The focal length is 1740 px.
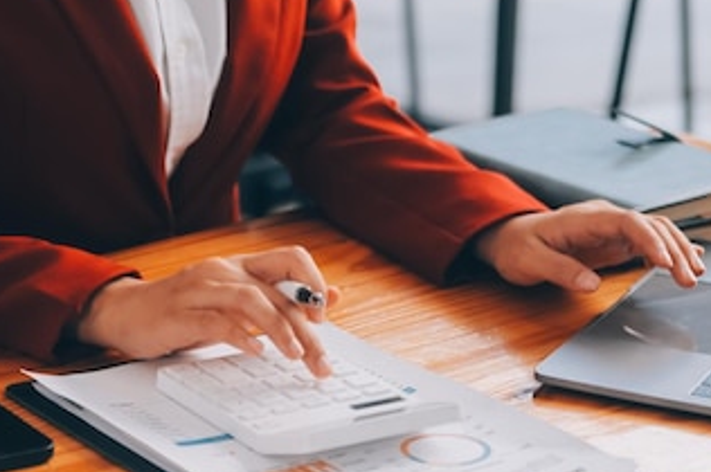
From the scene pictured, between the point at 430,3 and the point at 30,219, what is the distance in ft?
14.3

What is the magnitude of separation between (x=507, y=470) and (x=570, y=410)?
5.7 inches

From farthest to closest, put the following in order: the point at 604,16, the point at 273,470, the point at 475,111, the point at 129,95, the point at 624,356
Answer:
the point at 604,16
the point at 475,111
the point at 129,95
the point at 624,356
the point at 273,470

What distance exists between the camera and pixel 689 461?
1120 millimetres

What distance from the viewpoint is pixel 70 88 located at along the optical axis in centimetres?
150

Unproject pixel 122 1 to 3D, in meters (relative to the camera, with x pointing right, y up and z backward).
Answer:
(-0.20, 0.20, -1.48)

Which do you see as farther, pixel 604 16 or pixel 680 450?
pixel 604 16

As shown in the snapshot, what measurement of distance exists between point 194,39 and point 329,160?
0.18 metres

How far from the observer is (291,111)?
174cm

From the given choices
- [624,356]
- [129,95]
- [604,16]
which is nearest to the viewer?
[624,356]

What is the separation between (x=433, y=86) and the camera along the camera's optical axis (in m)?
4.94

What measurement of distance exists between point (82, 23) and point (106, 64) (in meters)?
0.04

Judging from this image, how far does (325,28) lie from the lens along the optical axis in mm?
1726

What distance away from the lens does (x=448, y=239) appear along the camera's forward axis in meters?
1.47

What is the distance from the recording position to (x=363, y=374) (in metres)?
1.17

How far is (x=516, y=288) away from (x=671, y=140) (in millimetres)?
298

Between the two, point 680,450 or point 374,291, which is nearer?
point 680,450

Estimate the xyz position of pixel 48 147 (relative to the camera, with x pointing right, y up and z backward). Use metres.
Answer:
(-0.27, 0.08, -1.53)

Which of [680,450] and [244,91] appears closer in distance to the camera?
[680,450]

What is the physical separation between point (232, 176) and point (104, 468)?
639 millimetres

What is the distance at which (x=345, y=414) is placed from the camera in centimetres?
110

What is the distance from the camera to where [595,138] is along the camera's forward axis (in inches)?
66.8

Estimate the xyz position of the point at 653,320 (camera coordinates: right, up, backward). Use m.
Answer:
(0.23, -0.07, -1.35)
